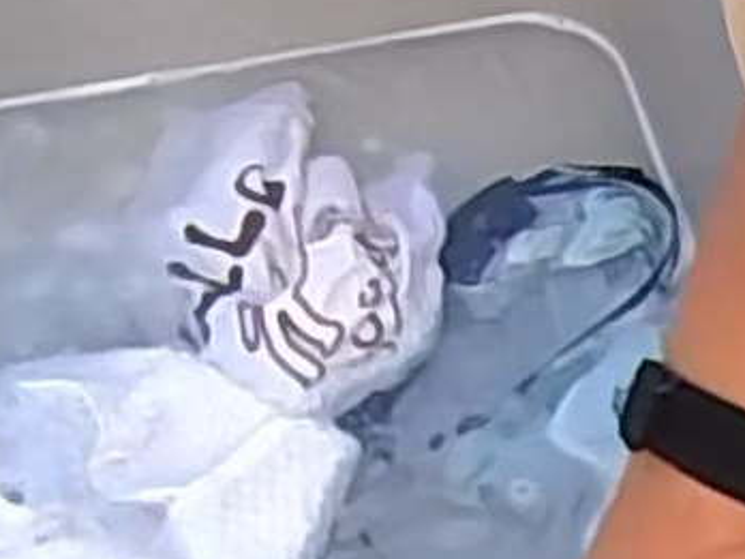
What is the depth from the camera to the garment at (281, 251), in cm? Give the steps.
Edges: (294, 84), (296, 413)
Real span across the view ≈ 16.1 cm
Span in pixels = √((296 − 294)² + (413 − 84)²) = 329 px
Focal length ≈ 1570 px
Depth = focal length × real span / span in pixels = 1570 × 16.1 / 329 = 76.8 cm
